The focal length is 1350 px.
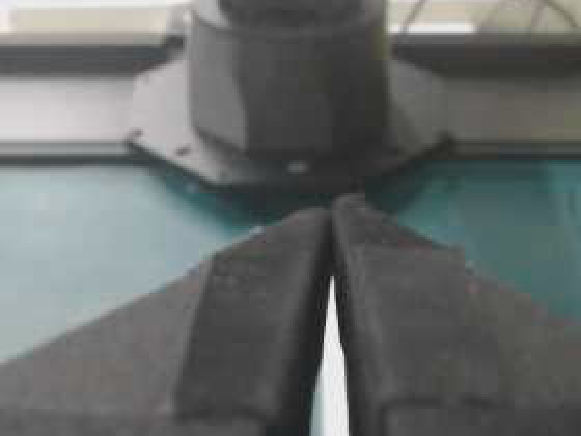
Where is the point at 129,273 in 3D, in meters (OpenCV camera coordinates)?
(-0.077, 0.026, 0.644)

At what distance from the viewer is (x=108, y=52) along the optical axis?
2.811 feet

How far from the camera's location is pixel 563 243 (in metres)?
0.659

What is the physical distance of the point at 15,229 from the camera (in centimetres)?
67.5

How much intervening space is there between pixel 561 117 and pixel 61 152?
29.0 cm

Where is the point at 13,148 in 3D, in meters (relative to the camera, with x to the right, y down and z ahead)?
(-0.152, -0.038, 0.741)

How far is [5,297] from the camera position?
0.624m

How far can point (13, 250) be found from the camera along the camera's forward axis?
0.659 m

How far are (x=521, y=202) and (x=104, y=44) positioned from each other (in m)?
0.306

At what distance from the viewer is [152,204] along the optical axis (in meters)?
0.702

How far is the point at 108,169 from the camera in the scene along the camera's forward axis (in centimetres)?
73.1

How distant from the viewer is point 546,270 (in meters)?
0.638

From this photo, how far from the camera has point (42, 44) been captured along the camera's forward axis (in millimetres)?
855

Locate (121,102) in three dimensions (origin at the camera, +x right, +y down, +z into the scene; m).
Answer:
(-0.102, -0.070, 0.817)
